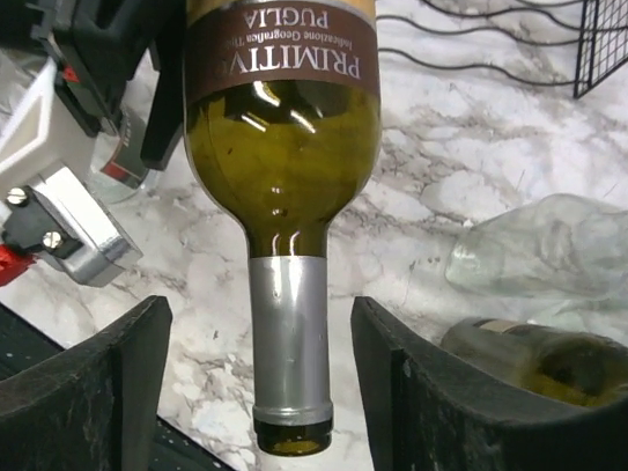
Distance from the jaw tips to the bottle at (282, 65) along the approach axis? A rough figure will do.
I'd say 2 inches.
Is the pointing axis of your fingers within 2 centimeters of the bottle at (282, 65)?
no
